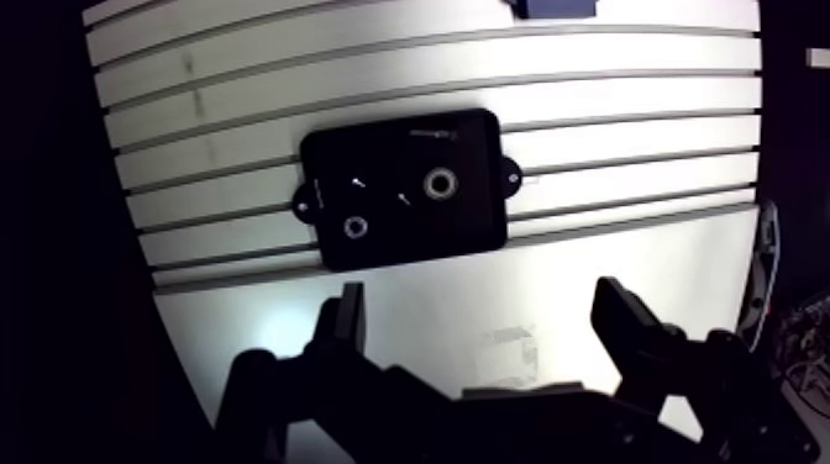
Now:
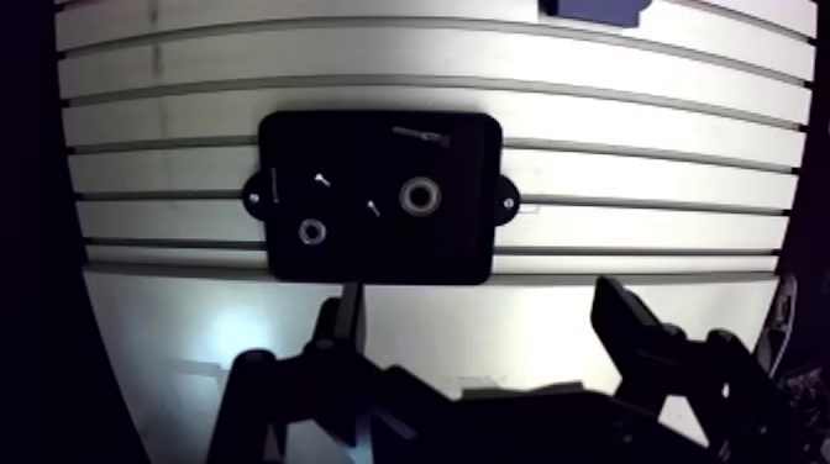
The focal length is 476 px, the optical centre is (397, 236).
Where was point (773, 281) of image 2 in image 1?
[755, 210]
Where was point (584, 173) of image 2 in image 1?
[572, 143]
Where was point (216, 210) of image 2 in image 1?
[270, 222]
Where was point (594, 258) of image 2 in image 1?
[594, 212]
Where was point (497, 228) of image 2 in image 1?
[506, 201]
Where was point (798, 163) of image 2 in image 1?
[759, 104]
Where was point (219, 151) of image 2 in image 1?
[265, 172]
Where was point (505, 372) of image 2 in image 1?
[534, 321]
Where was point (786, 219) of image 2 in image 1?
[756, 153]
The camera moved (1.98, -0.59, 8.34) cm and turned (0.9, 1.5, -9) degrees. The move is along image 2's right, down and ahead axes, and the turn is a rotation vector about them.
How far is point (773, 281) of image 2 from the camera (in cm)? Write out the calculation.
Match in image 1: (755, 210)
Lens distortion: too large to triangulate
Depth ≈ 42.7 cm
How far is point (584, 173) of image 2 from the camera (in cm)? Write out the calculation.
Match in image 1: (572, 143)
Lens distortion: too large to triangulate
Depth ≈ 40.2 cm
